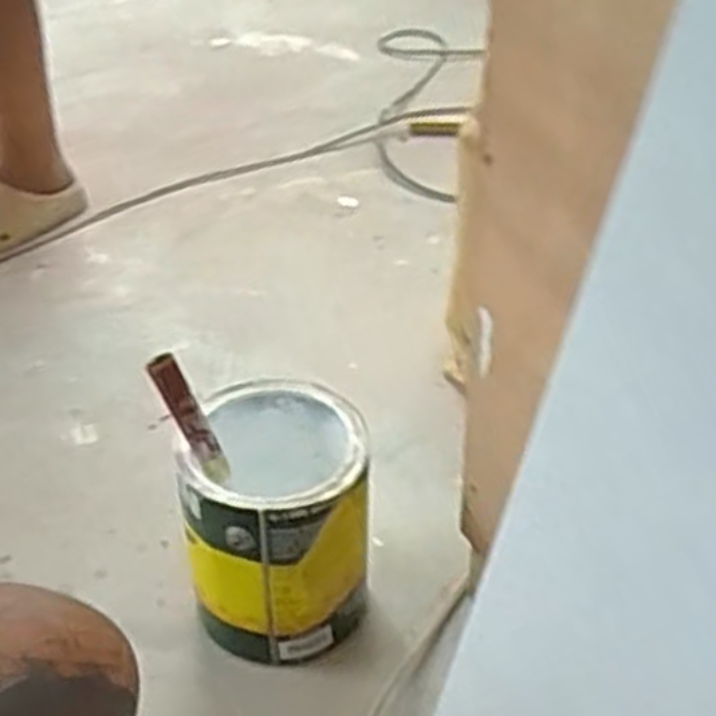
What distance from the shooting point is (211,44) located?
228.9 cm

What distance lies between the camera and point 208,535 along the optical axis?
885 mm

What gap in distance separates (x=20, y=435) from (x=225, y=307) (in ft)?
1.111

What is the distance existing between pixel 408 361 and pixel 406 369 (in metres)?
0.016

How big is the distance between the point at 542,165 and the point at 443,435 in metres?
0.585

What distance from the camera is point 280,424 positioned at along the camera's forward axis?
101.4cm

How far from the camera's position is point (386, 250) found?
160.0cm

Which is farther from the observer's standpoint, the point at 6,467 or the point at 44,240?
the point at 44,240

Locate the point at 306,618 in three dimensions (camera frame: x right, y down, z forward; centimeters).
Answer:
(-4.6, 23.2, 94.4)

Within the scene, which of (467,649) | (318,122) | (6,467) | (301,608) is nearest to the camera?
(467,649)

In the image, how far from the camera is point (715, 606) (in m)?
0.519

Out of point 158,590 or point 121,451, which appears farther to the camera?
point 121,451

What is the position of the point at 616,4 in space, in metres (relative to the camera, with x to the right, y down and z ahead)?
(0.146, -0.199, 0.625)

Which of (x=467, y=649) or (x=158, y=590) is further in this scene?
(x=158, y=590)

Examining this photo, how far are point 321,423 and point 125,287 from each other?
612 millimetres

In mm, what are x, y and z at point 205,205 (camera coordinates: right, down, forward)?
(-241, -240, 1711)

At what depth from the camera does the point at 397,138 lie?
187.2cm

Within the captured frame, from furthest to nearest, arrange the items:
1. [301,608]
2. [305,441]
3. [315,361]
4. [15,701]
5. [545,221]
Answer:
[315,361] > [305,441] > [301,608] > [545,221] > [15,701]

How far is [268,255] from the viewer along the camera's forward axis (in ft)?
5.082

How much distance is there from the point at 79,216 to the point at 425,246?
1.774 ft

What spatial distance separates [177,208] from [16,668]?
1.326m

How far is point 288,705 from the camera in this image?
3.078 ft

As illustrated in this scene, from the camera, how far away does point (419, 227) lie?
1.641 m
